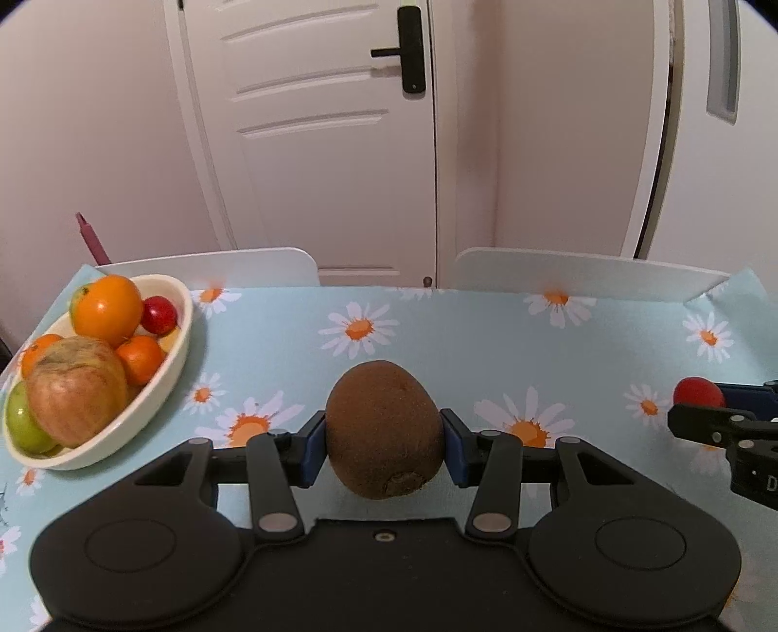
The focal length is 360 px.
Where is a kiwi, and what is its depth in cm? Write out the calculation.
Pixel: (384, 430)
Endpoints: (326, 432), (443, 426)
Span in pixels = √((443 - 326)² + (432 - 426)²) = 117 px
Real span ≈ 4.4 cm
Distance from the camera = focal length · real span / span in pixels = 360 · 4.4 / 117 = 13.5 cm
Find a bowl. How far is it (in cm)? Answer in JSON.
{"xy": [166, 383], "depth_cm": 19.0}
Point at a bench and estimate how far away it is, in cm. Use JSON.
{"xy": [461, 340], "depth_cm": 23.3}
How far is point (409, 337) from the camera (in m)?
0.239
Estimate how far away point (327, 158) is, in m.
1.027
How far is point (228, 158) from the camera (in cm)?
104.1
